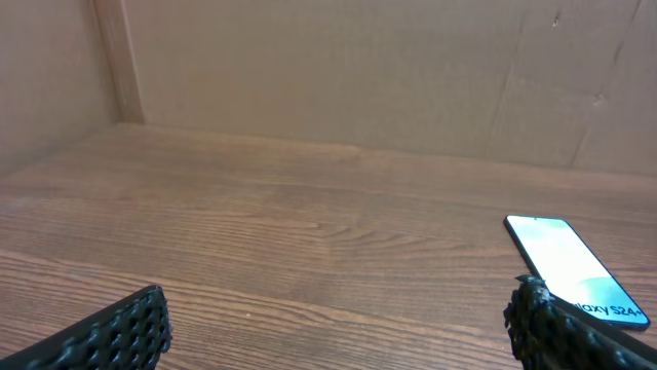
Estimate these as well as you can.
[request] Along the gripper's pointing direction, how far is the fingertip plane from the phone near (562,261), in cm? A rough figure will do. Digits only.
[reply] 21
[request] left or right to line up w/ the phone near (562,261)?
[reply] right
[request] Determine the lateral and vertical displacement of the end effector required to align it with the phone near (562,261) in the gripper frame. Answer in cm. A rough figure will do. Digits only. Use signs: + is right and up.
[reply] 24, -15
